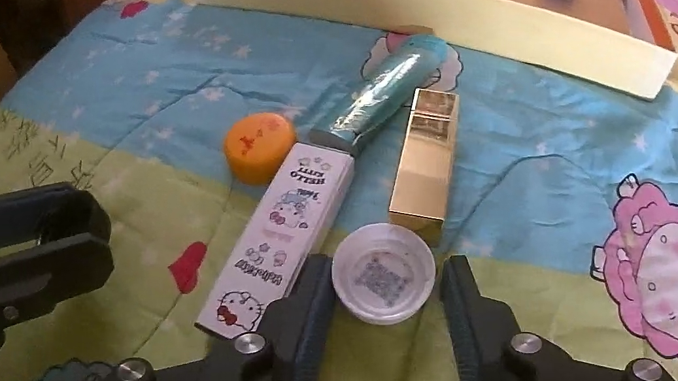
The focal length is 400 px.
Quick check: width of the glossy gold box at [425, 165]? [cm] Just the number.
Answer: 1.8
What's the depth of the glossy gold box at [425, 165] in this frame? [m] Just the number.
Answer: 0.136
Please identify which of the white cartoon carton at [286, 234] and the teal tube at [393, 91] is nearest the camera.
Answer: white cartoon carton
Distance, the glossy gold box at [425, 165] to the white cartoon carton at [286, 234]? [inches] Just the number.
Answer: 2.0
